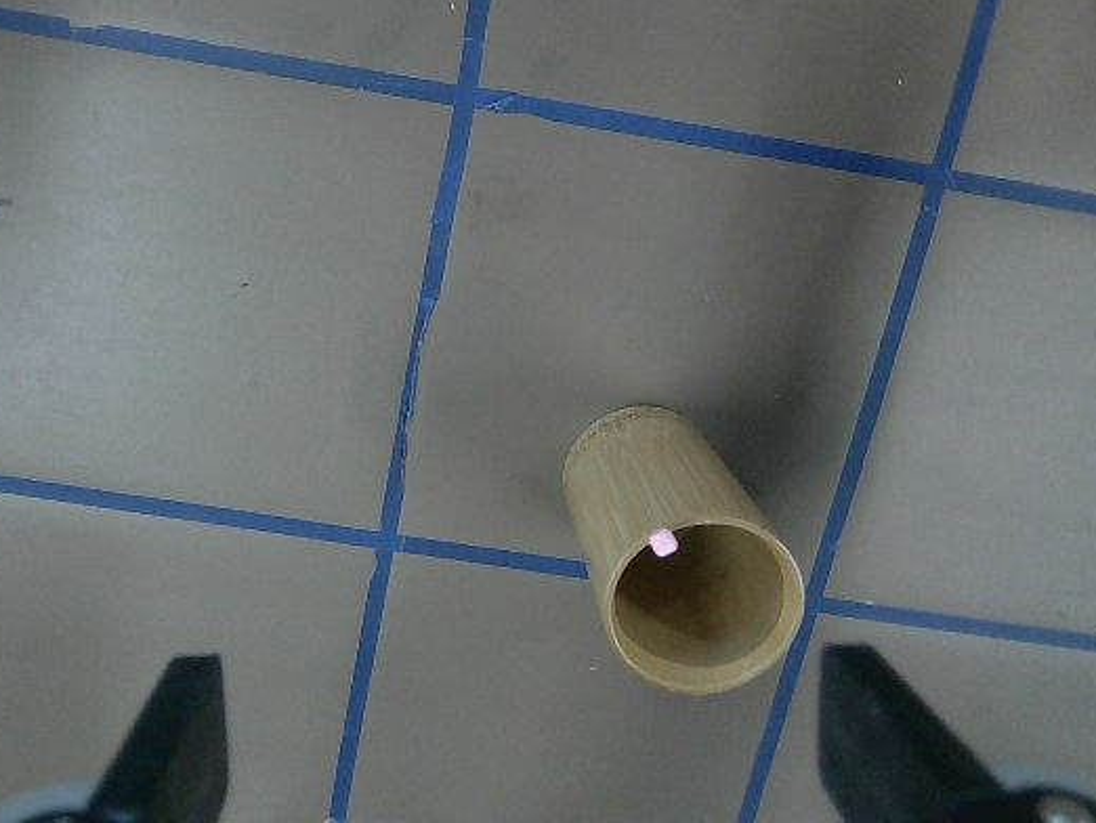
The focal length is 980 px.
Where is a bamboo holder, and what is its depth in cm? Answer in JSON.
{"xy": [702, 618], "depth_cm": 44.6}
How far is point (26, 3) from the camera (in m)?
0.458
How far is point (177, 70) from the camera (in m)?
0.465
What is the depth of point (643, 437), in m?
0.472
